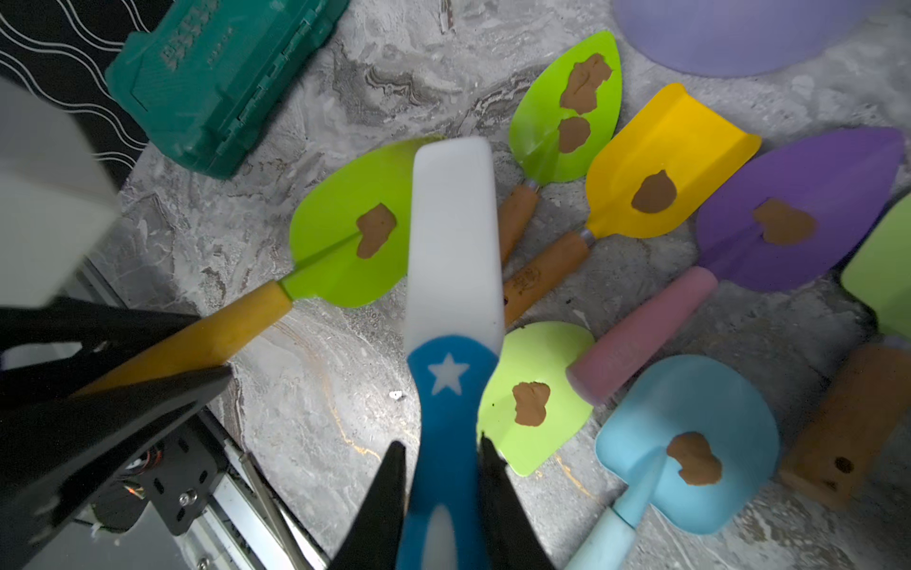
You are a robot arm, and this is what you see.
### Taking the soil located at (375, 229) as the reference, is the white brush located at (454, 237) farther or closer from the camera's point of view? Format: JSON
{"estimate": "closer"}

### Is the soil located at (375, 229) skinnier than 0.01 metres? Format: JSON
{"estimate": false}

